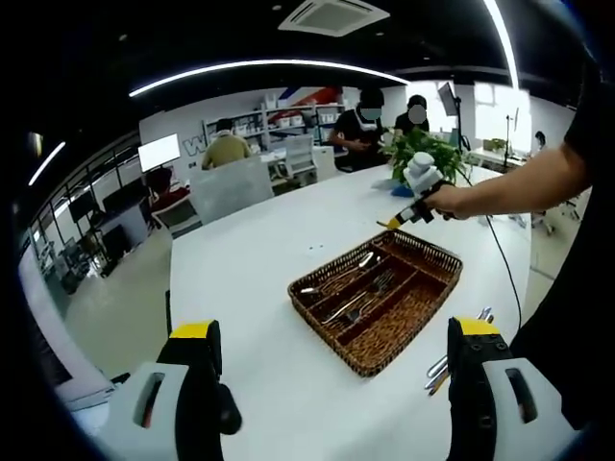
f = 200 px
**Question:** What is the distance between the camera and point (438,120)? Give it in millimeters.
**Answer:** 4202 mm or so.

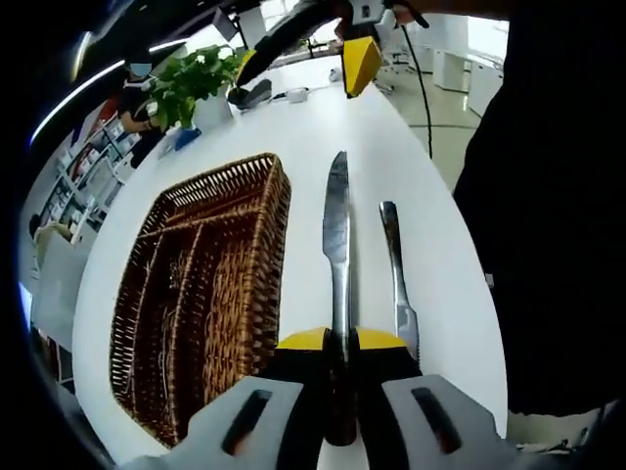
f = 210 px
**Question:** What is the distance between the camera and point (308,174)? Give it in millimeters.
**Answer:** 278 mm or so.

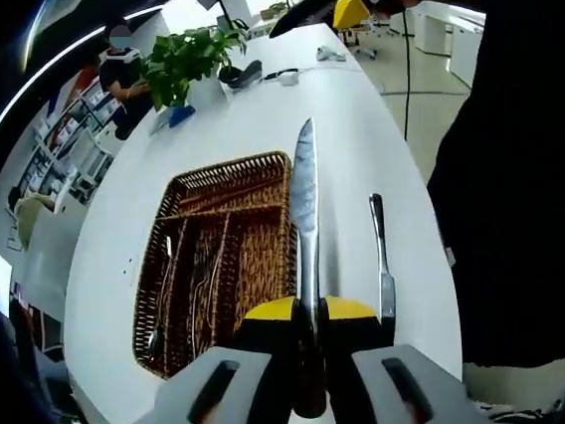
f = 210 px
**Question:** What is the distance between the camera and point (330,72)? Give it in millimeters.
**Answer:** 541 mm or so.

